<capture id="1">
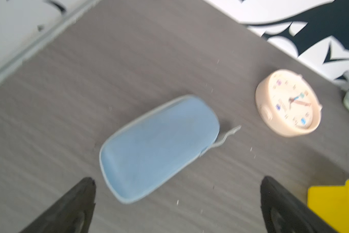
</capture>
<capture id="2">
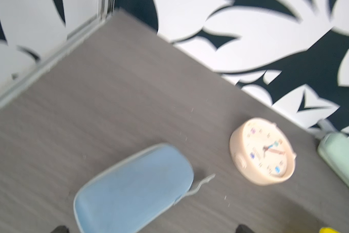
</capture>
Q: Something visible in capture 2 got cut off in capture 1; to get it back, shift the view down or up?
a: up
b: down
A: a
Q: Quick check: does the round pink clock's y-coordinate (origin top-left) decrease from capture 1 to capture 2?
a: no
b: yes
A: a
